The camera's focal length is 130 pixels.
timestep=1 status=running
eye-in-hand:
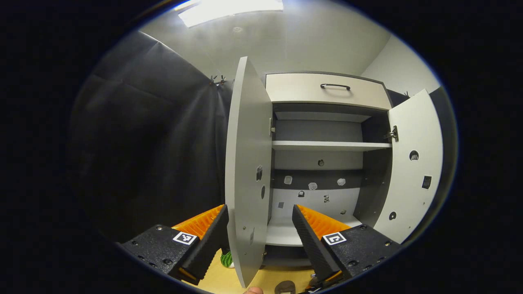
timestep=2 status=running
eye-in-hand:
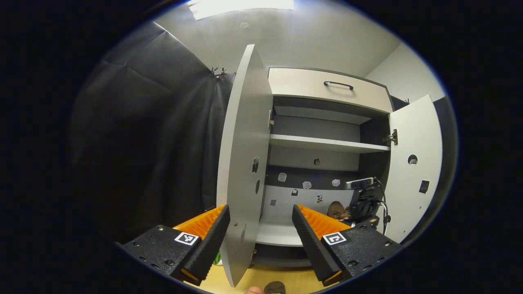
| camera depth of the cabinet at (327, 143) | 37.0 cm |
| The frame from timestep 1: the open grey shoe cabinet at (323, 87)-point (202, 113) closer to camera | The open grey shoe cabinet at (323, 87) |
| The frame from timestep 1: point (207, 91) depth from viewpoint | 80.4 cm |
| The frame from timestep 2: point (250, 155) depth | 22.1 cm |
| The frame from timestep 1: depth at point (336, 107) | 38.9 cm |
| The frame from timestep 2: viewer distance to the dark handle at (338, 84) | 35.2 cm |
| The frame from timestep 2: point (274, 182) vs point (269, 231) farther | Point (274, 182) |
